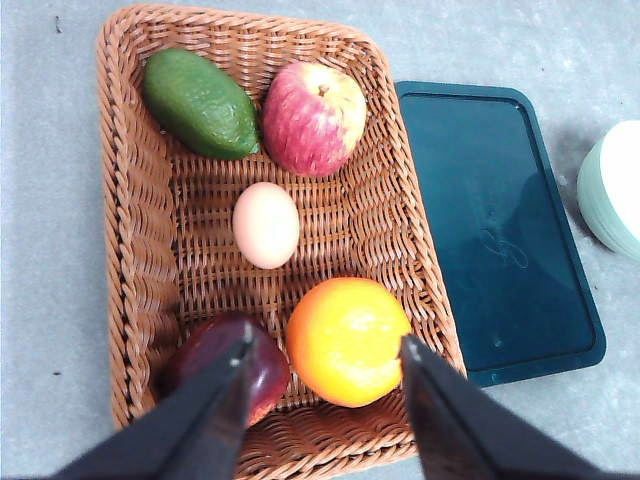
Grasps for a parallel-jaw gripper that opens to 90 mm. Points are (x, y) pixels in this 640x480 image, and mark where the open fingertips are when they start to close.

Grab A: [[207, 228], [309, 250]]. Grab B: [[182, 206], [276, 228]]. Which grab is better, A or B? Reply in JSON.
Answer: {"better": "A", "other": "finger_hits_object"}

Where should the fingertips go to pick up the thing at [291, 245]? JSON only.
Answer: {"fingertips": [[214, 228], [305, 236]]}

